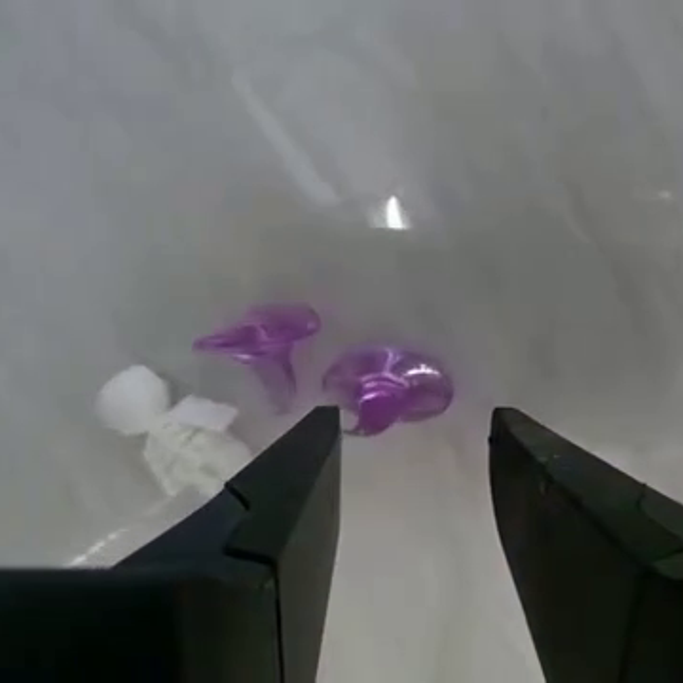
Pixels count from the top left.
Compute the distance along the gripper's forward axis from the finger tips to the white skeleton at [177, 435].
roughly 1.1 centimetres
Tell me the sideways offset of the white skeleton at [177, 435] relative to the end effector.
left: 4.9 centimetres
